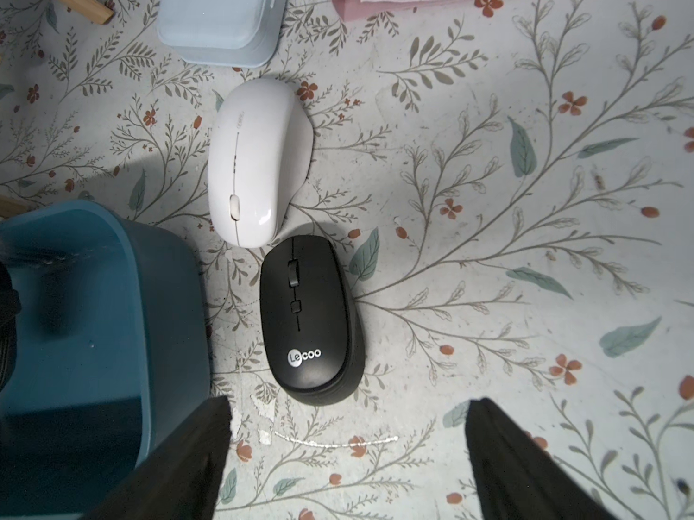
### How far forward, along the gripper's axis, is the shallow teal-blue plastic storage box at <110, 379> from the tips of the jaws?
The shallow teal-blue plastic storage box at <110, 379> is 4.3 inches ahead.

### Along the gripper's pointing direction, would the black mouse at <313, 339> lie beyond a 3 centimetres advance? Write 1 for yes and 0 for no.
1

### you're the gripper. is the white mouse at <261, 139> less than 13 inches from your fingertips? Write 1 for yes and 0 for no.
1

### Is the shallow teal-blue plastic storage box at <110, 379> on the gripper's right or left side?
Looks like left.

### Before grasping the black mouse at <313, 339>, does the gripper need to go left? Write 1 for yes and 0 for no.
1

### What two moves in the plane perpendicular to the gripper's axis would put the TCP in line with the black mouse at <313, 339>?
The sideways and vertical offset from the gripper's axis to the black mouse at <313, 339> is 0.9 inches to the left and 1.6 inches down.

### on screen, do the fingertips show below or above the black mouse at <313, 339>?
In the frame, the fingertips are below the black mouse at <313, 339>.

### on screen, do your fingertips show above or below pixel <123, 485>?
In the picture, the fingertips are above pixel <123, 485>.

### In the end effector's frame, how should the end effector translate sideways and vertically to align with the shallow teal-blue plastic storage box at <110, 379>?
The sideways and vertical offset from the gripper's axis to the shallow teal-blue plastic storage box at <110, 379> is 7.5 inches to the left and 4.6 inches down.

